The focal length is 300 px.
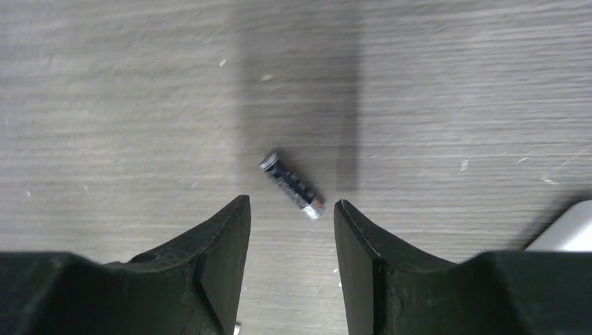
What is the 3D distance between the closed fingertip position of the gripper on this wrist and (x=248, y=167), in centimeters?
3.2

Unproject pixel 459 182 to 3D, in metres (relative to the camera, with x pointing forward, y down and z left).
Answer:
(0.150, 0.007, -0.081)

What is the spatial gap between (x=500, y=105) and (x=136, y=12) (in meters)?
0.168

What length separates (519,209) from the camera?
0.152m

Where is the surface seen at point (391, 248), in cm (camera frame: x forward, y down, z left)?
(8.2, 2.2, -2.6)

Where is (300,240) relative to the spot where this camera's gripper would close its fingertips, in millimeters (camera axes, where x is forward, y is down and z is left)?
(31, 26, -5)

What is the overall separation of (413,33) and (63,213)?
23.3 cm

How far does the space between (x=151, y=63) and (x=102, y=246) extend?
0.138 meters

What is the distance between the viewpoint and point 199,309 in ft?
0.229

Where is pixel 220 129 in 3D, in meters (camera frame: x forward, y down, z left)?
(0.155, -0.020, 0.040)

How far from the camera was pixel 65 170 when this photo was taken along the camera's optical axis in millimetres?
182

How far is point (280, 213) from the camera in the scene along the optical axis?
0.173 metres

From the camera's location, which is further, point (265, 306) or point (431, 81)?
point (265, 306)

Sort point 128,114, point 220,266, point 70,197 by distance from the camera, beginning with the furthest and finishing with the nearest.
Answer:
point 70,197, point 128,114, point 220,266

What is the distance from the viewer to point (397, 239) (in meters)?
0.090

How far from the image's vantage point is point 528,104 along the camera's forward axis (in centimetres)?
13.0

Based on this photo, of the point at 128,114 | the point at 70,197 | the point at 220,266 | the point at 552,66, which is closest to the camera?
the point at 220,266

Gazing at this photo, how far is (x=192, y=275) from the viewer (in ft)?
0.213

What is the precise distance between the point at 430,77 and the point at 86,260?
5.33 inches

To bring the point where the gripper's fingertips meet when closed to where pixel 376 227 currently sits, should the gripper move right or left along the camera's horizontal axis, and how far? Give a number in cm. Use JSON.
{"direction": "right", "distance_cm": 2.9}

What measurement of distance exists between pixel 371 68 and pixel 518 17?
2.28 inches

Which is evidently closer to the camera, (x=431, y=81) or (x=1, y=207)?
(x=431, y=81)

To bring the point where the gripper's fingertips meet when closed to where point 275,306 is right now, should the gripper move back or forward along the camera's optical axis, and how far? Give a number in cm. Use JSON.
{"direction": "forward", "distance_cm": 5.9}

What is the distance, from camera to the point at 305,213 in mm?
171

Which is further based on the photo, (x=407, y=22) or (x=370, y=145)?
(x=370, y=145)

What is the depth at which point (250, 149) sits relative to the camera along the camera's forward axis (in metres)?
0.158

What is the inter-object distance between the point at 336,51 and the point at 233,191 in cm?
9.2
